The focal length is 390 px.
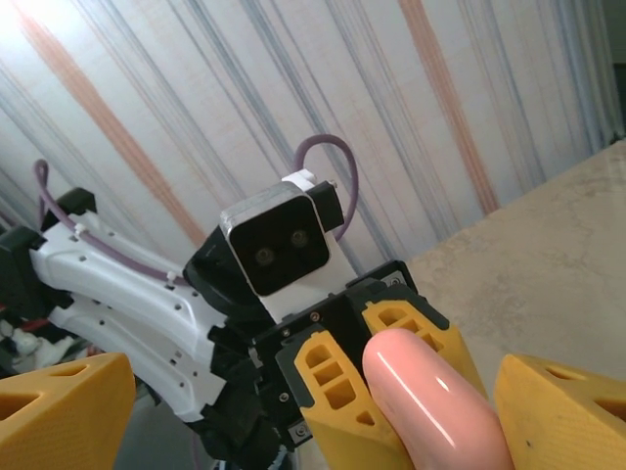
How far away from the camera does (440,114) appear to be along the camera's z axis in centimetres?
70.0

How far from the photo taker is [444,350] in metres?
0.141

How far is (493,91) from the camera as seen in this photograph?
69.4cm

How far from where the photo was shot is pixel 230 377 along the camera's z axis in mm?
318

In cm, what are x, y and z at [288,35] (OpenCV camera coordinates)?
(-3.7, -31.9, 62.2)

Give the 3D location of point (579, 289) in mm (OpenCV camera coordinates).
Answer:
(344, 73, 489)

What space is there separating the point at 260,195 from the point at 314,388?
8.8cm

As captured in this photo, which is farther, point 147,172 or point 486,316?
point 147,172

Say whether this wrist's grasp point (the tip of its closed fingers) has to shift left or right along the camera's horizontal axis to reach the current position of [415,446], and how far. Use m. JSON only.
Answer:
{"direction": "right", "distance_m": 0.029}

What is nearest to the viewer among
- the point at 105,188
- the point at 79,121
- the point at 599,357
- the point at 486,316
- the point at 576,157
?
the point at 599,357

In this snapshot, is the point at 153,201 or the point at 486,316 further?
the point at 153,201

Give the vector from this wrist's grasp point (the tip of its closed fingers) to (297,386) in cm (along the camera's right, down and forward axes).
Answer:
(-0.6, 2.6, 5.5)

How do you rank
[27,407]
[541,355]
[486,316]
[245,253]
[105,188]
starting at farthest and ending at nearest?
1. [105,188]
2. [486,316]
3. [541,355]
4. [245,253]
5. [27,407]

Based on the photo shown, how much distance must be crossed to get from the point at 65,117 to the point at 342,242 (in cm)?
53.4

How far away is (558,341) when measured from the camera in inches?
17.69

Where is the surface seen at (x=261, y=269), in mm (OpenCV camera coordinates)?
(-22, 17, 176)

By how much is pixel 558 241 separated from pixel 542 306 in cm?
13.2

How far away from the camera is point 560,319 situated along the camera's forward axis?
0.469m

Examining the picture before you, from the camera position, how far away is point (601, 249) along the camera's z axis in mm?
522

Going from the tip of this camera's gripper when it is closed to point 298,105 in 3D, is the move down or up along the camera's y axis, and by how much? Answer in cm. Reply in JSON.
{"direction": "up", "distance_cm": 25.4}

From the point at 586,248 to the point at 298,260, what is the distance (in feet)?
1.734

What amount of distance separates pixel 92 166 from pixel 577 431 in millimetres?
750

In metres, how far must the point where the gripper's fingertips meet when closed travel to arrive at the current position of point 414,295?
0.094

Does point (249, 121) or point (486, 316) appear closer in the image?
point (486, 316)

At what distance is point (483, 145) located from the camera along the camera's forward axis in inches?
28.79

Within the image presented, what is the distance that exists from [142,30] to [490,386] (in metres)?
0.700

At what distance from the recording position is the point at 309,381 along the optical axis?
0.148 m
